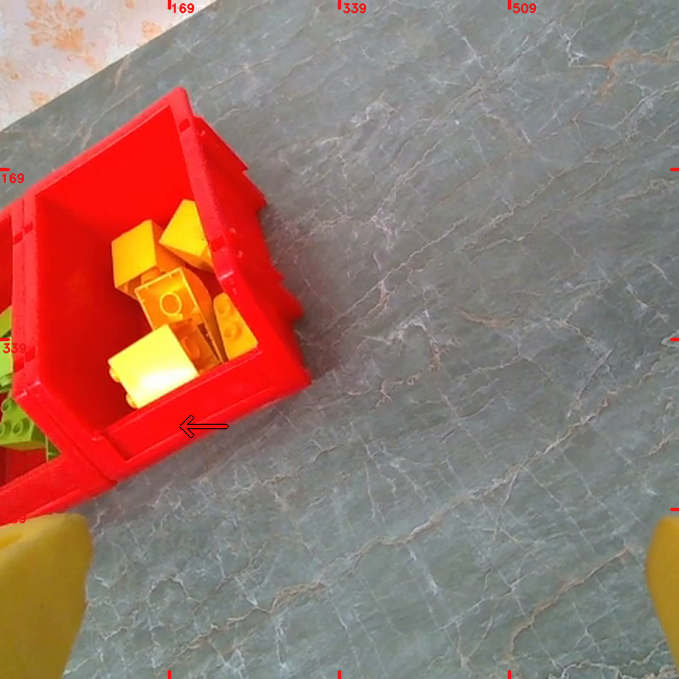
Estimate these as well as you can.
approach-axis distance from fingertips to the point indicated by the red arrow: 15.7 cm.
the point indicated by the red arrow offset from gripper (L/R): Left 9.3 cm.
